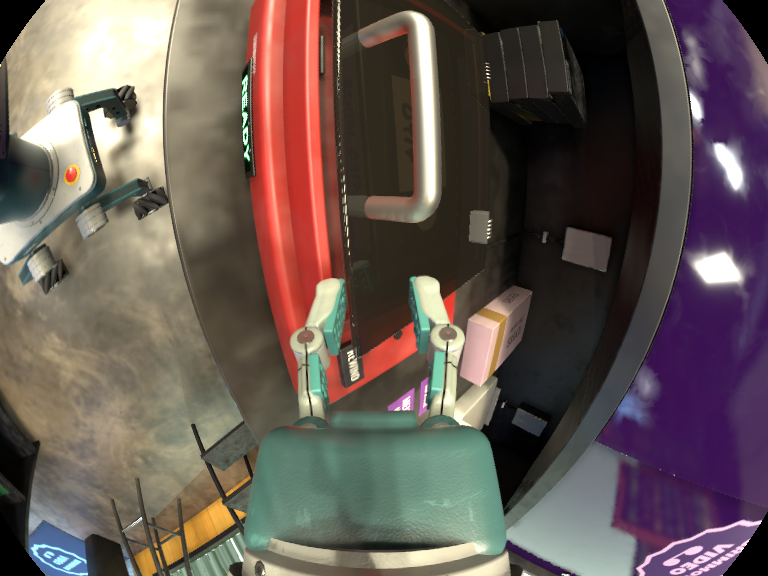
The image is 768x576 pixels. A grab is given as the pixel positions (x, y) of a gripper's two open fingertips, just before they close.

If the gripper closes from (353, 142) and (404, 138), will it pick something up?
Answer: Yes

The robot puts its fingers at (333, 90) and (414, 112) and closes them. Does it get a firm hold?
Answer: Yes

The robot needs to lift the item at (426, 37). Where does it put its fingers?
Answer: [[352, 110], [404, 120]]

